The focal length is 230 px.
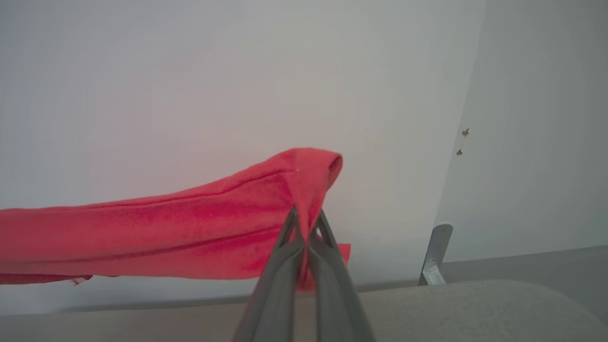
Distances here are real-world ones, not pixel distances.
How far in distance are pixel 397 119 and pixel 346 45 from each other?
126 millimetres

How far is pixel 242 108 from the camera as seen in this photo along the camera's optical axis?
0.957 feet

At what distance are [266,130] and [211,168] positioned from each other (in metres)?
0.099

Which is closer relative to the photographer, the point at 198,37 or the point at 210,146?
the point at 198,37

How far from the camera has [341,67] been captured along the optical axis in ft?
0.904

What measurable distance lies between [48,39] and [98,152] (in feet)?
0.445

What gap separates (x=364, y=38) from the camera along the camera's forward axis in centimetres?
26.1

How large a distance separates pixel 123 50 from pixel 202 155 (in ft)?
0.471

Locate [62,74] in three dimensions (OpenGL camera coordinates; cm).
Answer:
(-26.9, 10.9, -25.1)

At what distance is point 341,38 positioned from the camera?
25.9 cm

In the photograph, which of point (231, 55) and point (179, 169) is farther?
point (179, 169)

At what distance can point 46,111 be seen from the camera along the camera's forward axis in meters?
0.270

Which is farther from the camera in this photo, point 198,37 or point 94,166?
point 94,166

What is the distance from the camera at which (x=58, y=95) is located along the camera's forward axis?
26.2 cm

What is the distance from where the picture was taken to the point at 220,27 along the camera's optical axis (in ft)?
0.799

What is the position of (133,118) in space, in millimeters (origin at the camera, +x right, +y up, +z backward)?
(-209, 66, -285)

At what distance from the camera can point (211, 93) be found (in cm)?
27.9

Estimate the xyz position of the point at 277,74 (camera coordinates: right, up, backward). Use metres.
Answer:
(-0.030, 0.113, -0.274)

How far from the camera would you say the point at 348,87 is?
290 mm

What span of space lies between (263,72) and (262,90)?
2.1 centimetres

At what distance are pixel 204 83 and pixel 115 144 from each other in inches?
5.86
